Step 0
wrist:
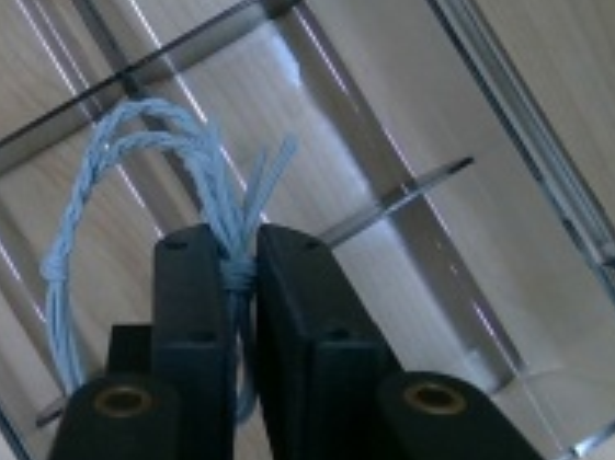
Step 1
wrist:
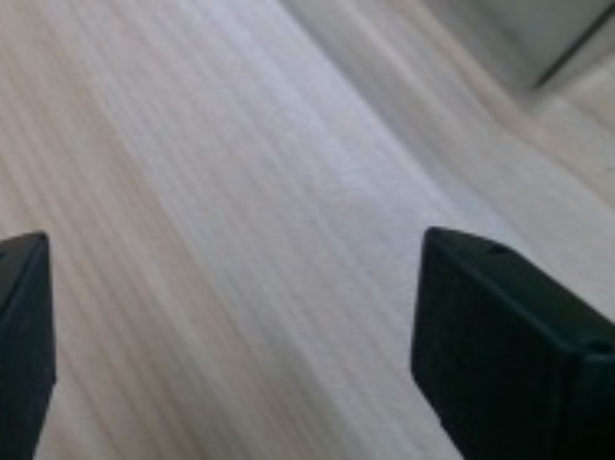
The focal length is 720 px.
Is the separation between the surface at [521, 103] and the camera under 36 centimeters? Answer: yes
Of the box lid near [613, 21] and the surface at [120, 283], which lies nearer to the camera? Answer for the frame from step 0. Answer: the surface at [120, 283]
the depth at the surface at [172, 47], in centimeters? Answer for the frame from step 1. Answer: 14.8 centimeters
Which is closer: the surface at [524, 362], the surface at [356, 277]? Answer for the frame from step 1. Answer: the surface at [524, 362]
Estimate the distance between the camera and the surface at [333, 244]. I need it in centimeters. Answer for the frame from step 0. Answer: 19.3 centimeters
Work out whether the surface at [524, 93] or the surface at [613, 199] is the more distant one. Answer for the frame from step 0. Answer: the surface at [613, 199]
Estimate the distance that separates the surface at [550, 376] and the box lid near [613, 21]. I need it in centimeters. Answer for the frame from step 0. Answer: 10.0 centimeters
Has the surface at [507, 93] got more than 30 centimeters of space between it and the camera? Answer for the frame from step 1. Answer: no
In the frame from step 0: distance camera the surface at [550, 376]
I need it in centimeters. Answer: 20.7 centimeters
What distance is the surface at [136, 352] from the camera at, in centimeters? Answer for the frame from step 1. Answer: 12.7 centimeters
